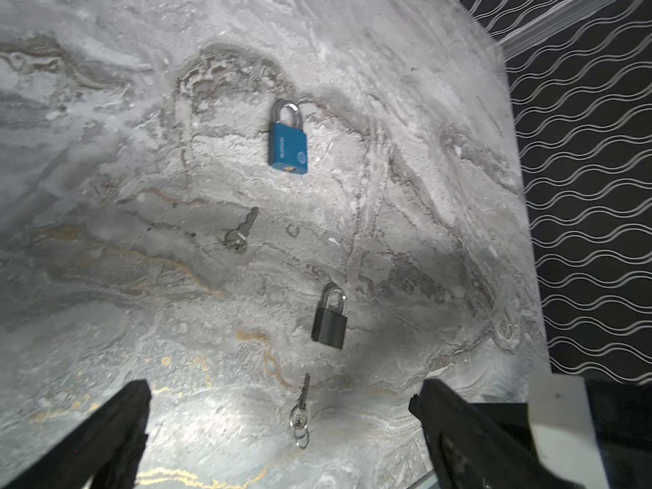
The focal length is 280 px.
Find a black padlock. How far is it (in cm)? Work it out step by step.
Pixel: (331, 320)
Edge pixels: (326, 344), (337, 286)
Apparent span = √((337 - 326)² + (344 - 286)²) = 59 px
Real span ≈ 5.2 cm
Distance from the camera = focal length × real span / apparent span = 280 × 5.2 / 59 = 24.7 cm
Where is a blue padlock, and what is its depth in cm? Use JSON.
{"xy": [286, 137], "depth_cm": 24.7}
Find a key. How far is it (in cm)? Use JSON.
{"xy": [235, 243], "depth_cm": 21.8}
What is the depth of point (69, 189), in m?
0.167
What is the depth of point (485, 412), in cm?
19.8
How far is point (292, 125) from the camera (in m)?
0.270
